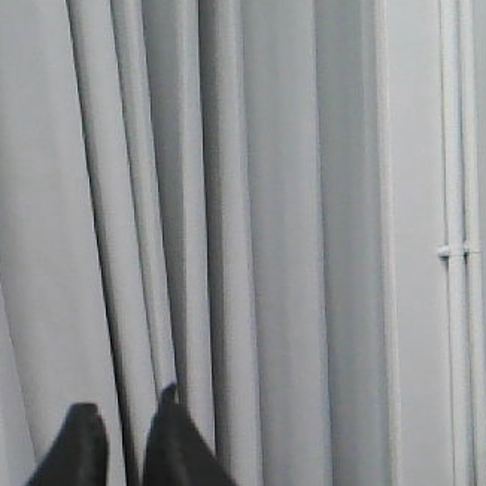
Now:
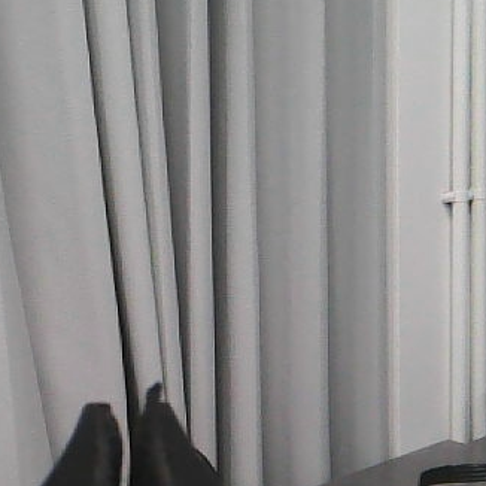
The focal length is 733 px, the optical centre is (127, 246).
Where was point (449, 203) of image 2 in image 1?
[445, 257]
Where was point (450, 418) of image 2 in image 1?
[454, 473]
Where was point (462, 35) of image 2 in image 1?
[453, 91]
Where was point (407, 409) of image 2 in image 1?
[410, 466]
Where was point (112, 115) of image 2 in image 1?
[108, 182]
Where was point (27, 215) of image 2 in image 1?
[24, 283]
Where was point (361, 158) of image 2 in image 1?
[356, 215]
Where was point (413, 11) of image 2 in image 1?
[403, 69]
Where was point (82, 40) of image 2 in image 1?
[78, 110]
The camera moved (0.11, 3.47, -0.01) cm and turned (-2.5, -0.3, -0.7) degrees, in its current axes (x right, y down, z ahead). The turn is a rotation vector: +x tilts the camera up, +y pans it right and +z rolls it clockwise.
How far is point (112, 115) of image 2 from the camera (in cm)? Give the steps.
In image 1: (108, 182)
Lens distortion: small
Corrected for the turn = (108, 182) rotated by (2.5, 0.3, 0.7) degrees = (113, 149)
Shift in y = 149 - 115 = 34 px
Pixels from centre = 149 - 246 = -97 px
Depth = (focal length × move down - pixels from centre × move ahead) / shift = (733 × 3.47 - (-97) × (-0.01)) / 34 = (2543.51 - 0.97) / 34 = 2542.54 / 34 = 74.8 cm
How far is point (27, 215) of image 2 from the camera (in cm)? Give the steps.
In image 1: (24, 283)
Lens distortion: small
Corrected for the turn = (24, 283) rotated by (2.5, 0.3, 0.7) degrees = (28, 250)
Shift in y = 250 - 215 = 35 px
Pixels from centre = 250 - 246 = 4 px
Depth = (focal length × move down - pixels from centre × move ahead) / shift = (733 × 3.47 - 4 × (-0.01)) / 35 = (2543.51 - (-0.04)) / 35 = 2543.55 / 35 = 72.7 cm
